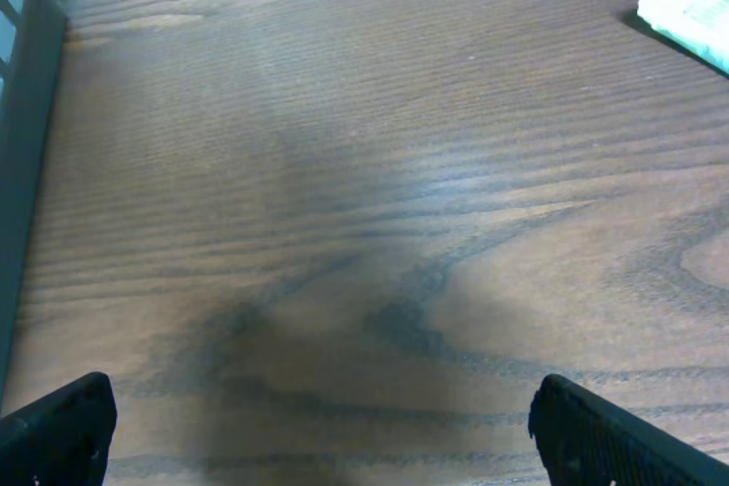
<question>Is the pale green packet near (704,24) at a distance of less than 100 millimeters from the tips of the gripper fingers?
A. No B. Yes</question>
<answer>A.</answer>
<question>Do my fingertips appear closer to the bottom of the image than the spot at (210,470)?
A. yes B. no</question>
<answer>B.</answer>
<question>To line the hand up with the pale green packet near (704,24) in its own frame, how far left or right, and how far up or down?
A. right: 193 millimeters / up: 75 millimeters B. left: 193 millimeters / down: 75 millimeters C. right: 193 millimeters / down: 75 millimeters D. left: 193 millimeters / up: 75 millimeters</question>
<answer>A.</answer>
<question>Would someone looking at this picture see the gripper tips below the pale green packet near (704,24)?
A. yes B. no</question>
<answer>A.</answer>
